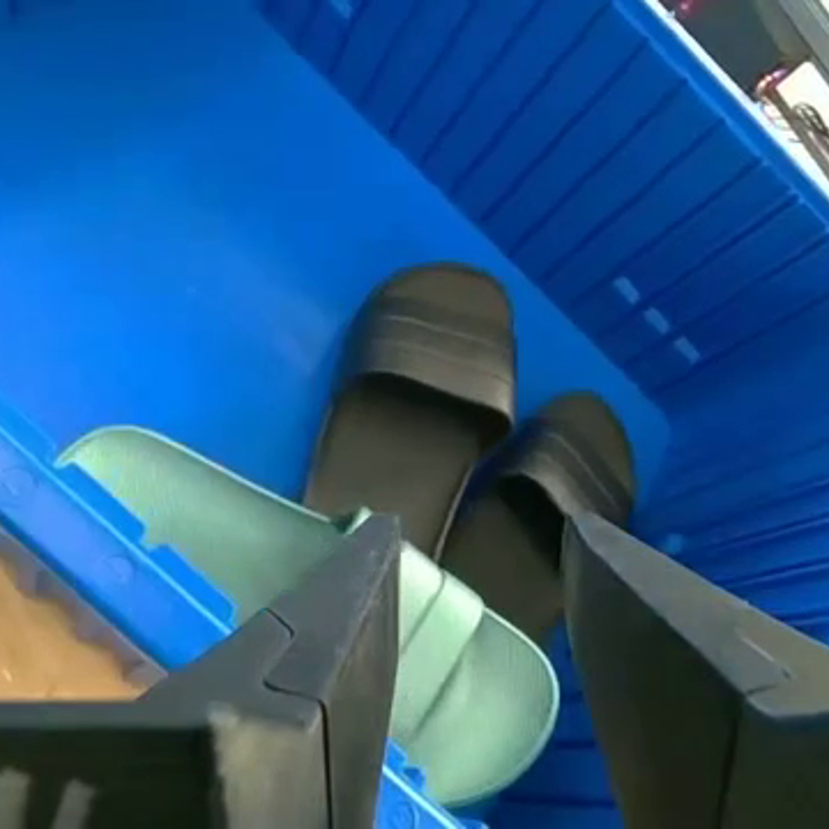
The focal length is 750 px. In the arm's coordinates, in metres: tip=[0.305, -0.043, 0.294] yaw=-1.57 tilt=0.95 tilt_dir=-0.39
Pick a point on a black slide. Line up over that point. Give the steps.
Black slide: at (420, 415)
Spot straight below the gripper: (132, 731)
Offset right in the picture ≈ 0.128 m
Offset up in the picture ≈ 0.180 m
Picture right, in the arm's axes = (cos(yaw), sin(yaw)) = (cos(-1.57), sin(-1.57)) = (0.001, -1.000)
Picture up, in the arm's axes = (-sin(yaw), cos(yaw)) = (1.000, 0.001)
Move = offset right * picture right + offset up * picture up = 0.128 * (0.001, -1.000) + 0.180 * (1.000, 0.001) = (0.180, -0.128) m
Target = tip + move = (0.305, -0.043) + (0.180, -0.128) = (0.485, -0.171) m
Distance to move = sqrt(0.180^2 + (-0.128)^2) = 0.221 m
Lined up to begin with (within 0.02 m)? 0.221 >= 0.02, so no
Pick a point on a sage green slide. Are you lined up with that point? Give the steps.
Sage green slide: at (477, 694)
Spot straight below the gripper: (132, 731)
Offset right in the picture ≈ 0.144 m
Offset up in the picture ≈ 0.018 m
Picture right, in the arm's axes = (cos(yaw), sin(yaw)) = (cos(-1.57), sin(-1.57)) = (0.001, -1.000)
Picture up, in the arm's axes = (-sin(yaw), cos(yaw)) = (1.000, 0.001)
Move = offset right * picture right + offset up * picture up = 0.144 * (0.001, -1.000) + 0.018 * (1.000, 0.001) = (0.018, -0.144) m
Target = tip + move = (0.305, -0.043) + (0.018, -0.144) = (0.323, -0.187) m
Distance to move = sqrt(0.018^2 + (-0.144)^2) = 0.145 m
Lined up (within 0.02 m)? 0.145 >= 0.02, so no
